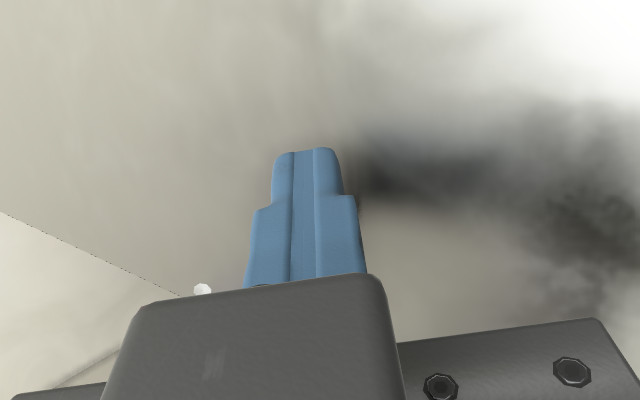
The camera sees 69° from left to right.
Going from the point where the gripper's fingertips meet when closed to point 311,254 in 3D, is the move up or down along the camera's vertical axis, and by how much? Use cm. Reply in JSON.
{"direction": "down", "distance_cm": 1.8}

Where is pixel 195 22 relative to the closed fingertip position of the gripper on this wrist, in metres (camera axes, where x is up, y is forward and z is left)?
(0.065, 0.028, 0.047)

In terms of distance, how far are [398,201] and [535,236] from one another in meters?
0.042

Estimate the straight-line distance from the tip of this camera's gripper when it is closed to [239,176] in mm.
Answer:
54

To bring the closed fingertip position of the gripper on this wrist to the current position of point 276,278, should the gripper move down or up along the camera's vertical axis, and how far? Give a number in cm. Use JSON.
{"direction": "down", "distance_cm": 2.2}

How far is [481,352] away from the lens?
0.226 feet

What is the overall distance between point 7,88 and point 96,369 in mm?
1895

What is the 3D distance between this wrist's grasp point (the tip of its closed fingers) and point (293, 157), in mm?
16

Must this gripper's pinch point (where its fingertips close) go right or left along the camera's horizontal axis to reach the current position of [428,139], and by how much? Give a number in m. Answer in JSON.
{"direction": "right", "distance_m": 0.034}

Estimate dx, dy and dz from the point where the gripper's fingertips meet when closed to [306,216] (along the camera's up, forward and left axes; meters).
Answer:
(-0.009, -0.038, 0.001)

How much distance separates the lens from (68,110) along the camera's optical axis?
0.295 metres

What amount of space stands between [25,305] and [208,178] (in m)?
1.894

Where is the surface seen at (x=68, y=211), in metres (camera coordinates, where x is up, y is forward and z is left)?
(-0.009, 0.359, 0.193)

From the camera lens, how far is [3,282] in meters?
1.682

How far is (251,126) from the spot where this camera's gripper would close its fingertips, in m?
0.043

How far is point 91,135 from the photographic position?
28.6 centimetres

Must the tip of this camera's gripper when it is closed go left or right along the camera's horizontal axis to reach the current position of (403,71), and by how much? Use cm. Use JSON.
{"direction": "right", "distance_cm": 2.7}

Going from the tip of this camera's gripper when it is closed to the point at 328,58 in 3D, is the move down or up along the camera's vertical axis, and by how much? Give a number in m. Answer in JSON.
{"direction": "up", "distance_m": 0.040}

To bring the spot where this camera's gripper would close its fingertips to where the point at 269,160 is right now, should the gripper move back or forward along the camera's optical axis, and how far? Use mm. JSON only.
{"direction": "forward", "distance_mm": 27}

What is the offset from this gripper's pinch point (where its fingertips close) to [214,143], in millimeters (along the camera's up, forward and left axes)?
(20, 47, 43)
